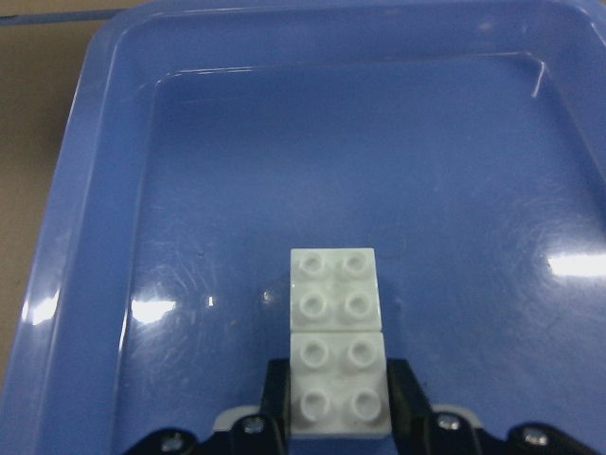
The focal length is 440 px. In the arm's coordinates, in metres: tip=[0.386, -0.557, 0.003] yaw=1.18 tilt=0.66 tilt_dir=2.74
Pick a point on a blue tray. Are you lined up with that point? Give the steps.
Blue tray: pixel (86, 236)
Going straight down, the gripper lands at: (338, 389)
Offset right in the picture ≈ -0.094 m
Offset up in the picture ≈ 0.052 m
Picture right, in the arm's axes = (cos(yaw), sin(yaw)) = (cos(1.18), sin(1.18)) = (0.381, 0.925)
Picture up, in the arm's axes = (-sin(yaw), cos(yaw)) = (-0.925, 0.381)
Move = offset right · picture right + offset up · picture up = -0.094 · (0.381, 0.925) + 0.052 · (-0.925, 0.381) = (-0.084, -0.067) m
New position = tip + move = (0.386, -0.557) + (-0.084, -0.067) = (0.302, -0.624) m
Distance to move = √((-0.084)² + (-0.067)²) = 0.107 m
Lined up (within 0.02 m)? 0.107 ≥ 0.02, so no
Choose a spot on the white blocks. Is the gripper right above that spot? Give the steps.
White blocks: pixel (339, 333)
Going straight down, the gripper lands at: (338, 389)
Offset right in the picture ≈ 0.000 m
Offset up in the picture ≈ 0.014 m
Picture right, in the arm's axes = (cos(yaw), sin(yaw)) = (cos(1.18), sin(1.18)) = (0.381, 0.925)
Picture up, in the arm's axes = (-sin(yaw), cos(yaw)) = (-0.925, 0.381)
Move = offset right · picture right + offset up · picture up = 0.000 · (0.381, 0.925) + 0.014 · (-0.925, 0.381) = (-0.013, 0.005) m
New position = tip + move = (0.386, -0.557) + (-0.013, 0.005) = (0.373, -0.552) m
Distance to move = √((-0.013)² + 0.005²) = 0.014 m
Lined up (within 0.02 m)? 0.014 < 0.02, so yes
